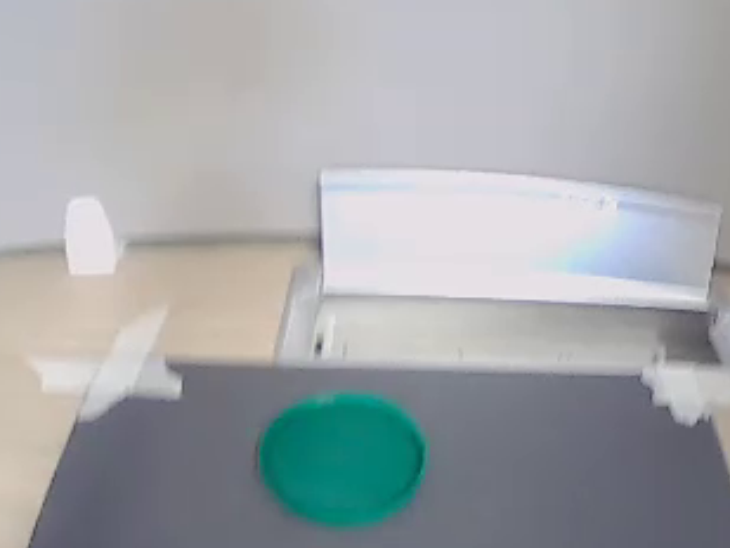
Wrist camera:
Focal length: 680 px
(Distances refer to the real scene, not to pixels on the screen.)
The distance of point (86, 211) from point (717, 102) is about 0.51 meters.
Point (438, 147) lies at roughly 0.46 meters from the camera.
The scene depth at point (258, 204) is 0.50 meters.
Along the camera's viewing axis, point (265, 36) is 0.42 meters out.
By my estimate, point (717, 102) is 0.41 meters from the camera.
Comparing point (86, 211) with point (624, 46), the nearer to the camera is point (624, 46).
Point (556, 197) has a depth from the camera of 0.46 meters.
The distance of point (265, 36) from point (556, 197) is about 0.23 meters.
